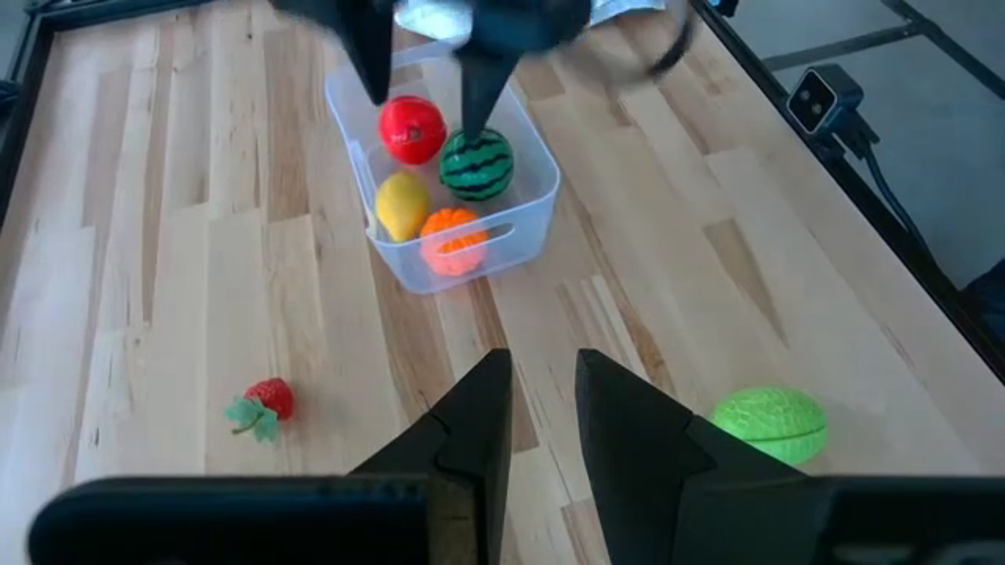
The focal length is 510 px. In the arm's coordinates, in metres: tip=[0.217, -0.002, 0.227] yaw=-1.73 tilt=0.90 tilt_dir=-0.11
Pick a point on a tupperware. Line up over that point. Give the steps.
Tupperware: pixel (526, 212)
Where the gripper would land: (548, 522)
Offset right in the picture ≈ -0.007 m
Offset up in the picture ≈ 0.185 m
Picture right, in the arm's axes = (cos(yaw), sin(yaw)) = (cos(-1.73), sin(-1.73)) = (-0.159, -0.987)
Picture up, in the arm's axes = (-sin(yaw), cos(yaw)) = (0.987, -0.159)
Move = offset right × picture right + offset up × picture up = -0.007 × (-0.159, -0.987) + 0.185 × (0.987, -0.159) = (0.184, -0.023) m
Target = tip + move = (0.217, -0.002) + (0.184, -0.023) = (0.401, -0.025) m
Distance to move = √(0.184² + (-0.023)²) = 0.185 m
Already lined up (within 0.02 m)? 0.185 ≥ 0.02, so no
